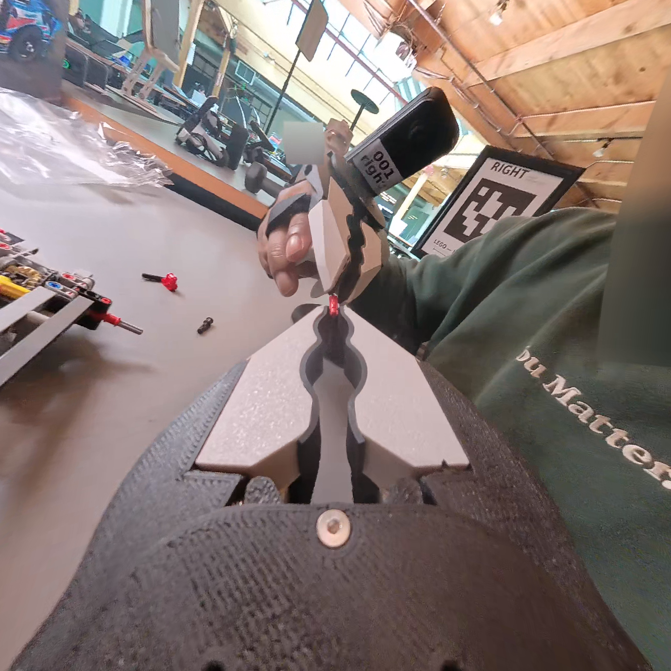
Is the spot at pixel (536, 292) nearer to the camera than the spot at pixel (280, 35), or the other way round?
The spot at pixel (536, 292).

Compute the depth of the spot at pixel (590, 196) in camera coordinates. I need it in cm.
494.6 centimeters.

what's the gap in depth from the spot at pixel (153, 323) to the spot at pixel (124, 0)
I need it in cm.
364.0 centimeters.

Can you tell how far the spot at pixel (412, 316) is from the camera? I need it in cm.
46.6 centimeters.

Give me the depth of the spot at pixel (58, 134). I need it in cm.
39.3 centimeters.

